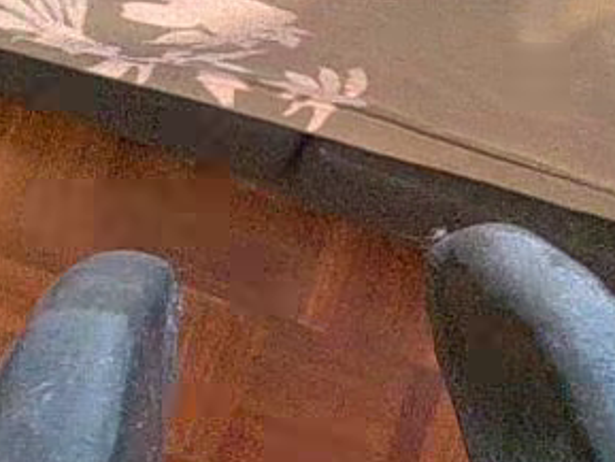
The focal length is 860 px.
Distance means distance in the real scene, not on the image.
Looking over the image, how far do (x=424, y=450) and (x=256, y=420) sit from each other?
142 mm

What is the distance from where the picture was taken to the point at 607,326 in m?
0.069

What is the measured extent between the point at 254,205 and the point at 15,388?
630 millimetres

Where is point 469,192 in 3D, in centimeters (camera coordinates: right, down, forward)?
(8.7, -2.0, 46.5)

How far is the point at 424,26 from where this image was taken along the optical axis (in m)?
0.329

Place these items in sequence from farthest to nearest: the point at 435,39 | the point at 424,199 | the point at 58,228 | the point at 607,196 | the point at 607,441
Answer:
the point at 58,228 > the point at 424,199 > the point at 607,196 > the point at 435,39 > the point at 607,441

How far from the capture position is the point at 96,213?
677mm

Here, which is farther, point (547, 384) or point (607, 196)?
point (607, 196)

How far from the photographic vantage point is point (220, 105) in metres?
0.458

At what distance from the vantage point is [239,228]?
68.9 cm

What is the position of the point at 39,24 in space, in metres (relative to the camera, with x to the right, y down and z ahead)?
(-0.128, -0.098, 0.409)

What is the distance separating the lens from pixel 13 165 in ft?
2.211

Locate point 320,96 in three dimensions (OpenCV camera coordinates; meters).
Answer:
(0.006, -0.066, 0.428)

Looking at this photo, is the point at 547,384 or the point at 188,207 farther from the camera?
the point at 188,207

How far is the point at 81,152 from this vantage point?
0.680 m

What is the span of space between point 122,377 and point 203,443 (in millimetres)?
638

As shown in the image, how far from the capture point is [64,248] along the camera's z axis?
26.45 inches

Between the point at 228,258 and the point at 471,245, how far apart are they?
1.976ft

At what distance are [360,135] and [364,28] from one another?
0.108 metres

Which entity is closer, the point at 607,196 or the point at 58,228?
the point at 607,196

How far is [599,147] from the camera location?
0.382 metres

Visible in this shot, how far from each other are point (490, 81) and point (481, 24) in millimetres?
38

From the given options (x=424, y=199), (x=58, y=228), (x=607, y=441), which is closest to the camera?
(x=607, y=441)
